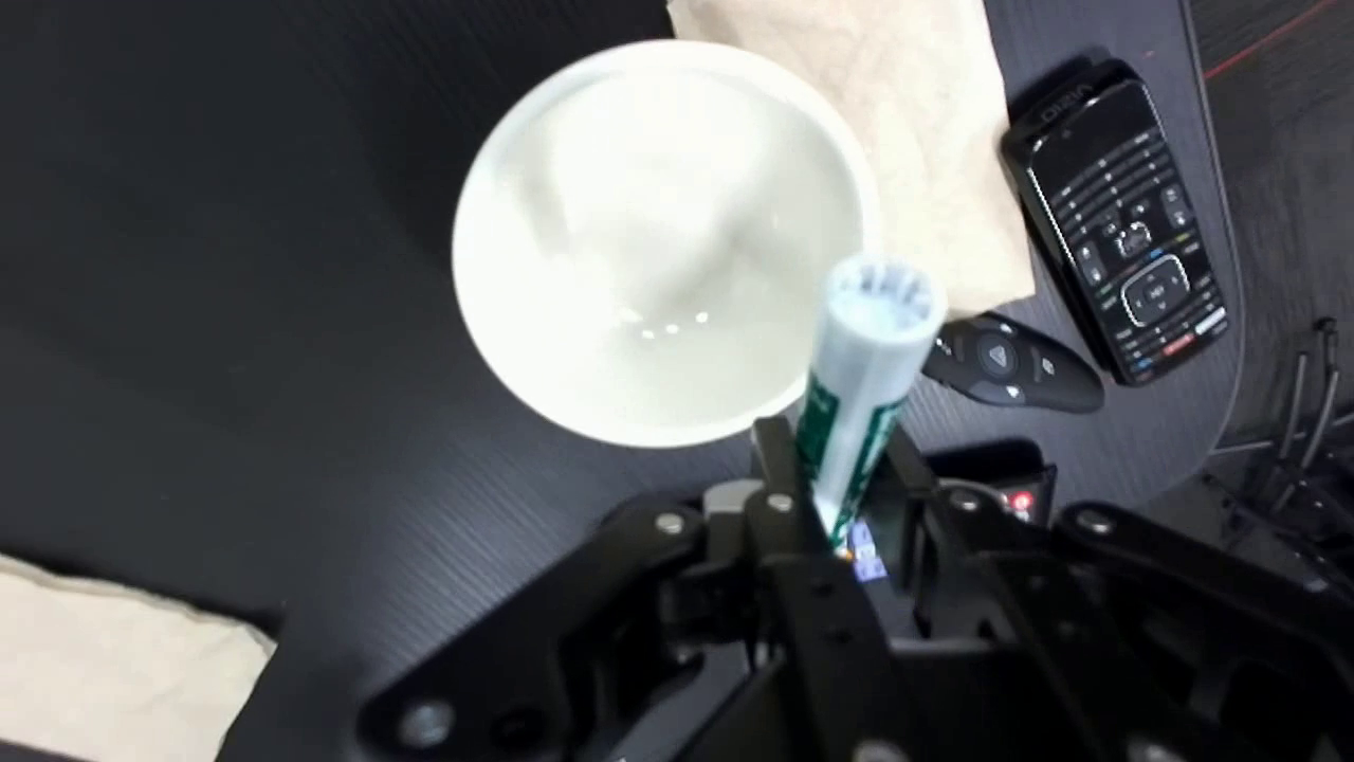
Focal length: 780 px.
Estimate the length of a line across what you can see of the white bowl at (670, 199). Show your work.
Actual span ≈ 13.0 cm
Edges: (560, 424), (753, 55)
Span in the image = √((753 - 560)² + (424 - 55)²) = 416 px
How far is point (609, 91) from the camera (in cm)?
24.6
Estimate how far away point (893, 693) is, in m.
0.08
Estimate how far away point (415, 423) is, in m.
0.32
